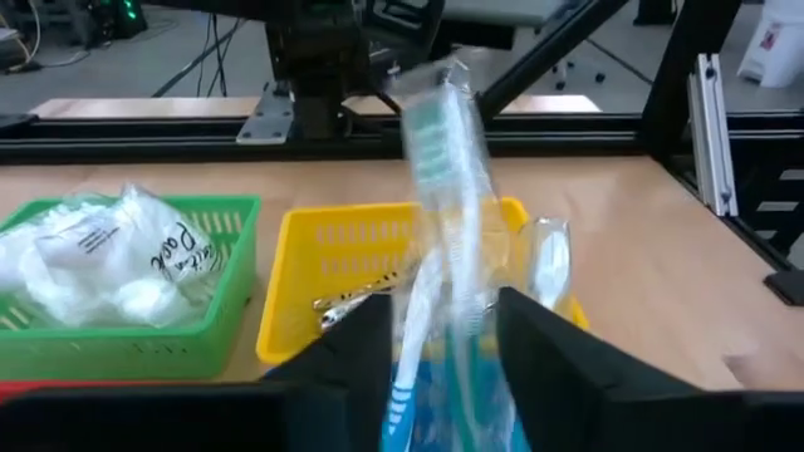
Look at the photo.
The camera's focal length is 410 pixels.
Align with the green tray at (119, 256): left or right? left
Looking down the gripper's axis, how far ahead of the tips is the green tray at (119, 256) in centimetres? 9.0
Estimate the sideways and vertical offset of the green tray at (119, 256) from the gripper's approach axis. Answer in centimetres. left 15.5, down 2.7
